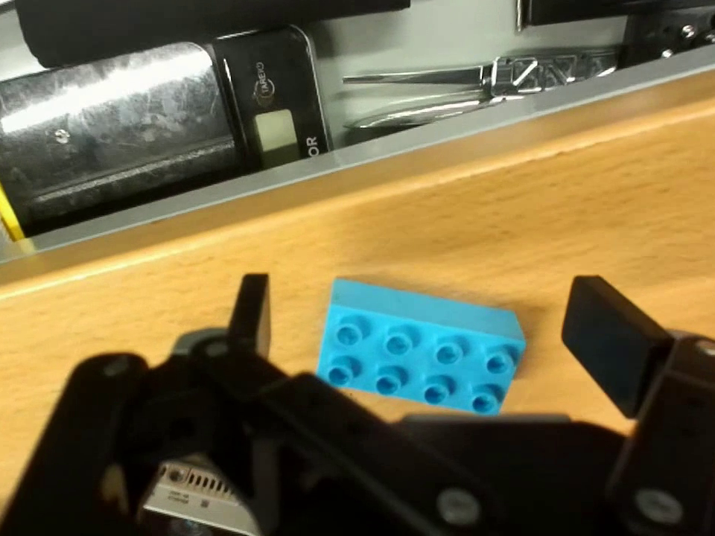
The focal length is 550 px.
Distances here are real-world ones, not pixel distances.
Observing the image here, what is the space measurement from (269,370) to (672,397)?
70mm

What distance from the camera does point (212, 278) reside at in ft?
0.657

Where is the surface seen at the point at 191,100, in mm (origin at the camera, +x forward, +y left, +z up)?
(316, 98, 99)

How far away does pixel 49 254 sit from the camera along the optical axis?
0.228 meters

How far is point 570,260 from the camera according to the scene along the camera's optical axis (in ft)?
0.648

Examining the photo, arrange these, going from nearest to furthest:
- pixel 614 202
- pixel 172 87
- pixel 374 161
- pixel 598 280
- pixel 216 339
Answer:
pixel 216 339 < pixel 598 280 < pixel 614 202 < pixel 374 161 < pixel 172 87

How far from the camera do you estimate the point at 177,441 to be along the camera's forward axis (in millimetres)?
112

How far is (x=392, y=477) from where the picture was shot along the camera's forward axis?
0.072m

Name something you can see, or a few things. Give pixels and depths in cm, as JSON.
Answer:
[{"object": "small cyan-blue rectangular plastic brick", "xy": [419, 350], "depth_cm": 19.3}]

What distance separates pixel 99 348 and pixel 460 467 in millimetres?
184

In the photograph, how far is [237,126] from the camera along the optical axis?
327mm

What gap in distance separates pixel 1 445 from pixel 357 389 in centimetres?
17.1

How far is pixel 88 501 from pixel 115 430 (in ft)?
0.049

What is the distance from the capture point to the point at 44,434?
8.5cm

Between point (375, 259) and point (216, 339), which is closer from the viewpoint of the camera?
point (216, 339)

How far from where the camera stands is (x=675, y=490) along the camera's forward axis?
72 mm

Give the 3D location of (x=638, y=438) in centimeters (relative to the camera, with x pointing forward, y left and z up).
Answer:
(8.3, -4.1, -2.5)

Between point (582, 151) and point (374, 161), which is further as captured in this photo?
point (374, 161)
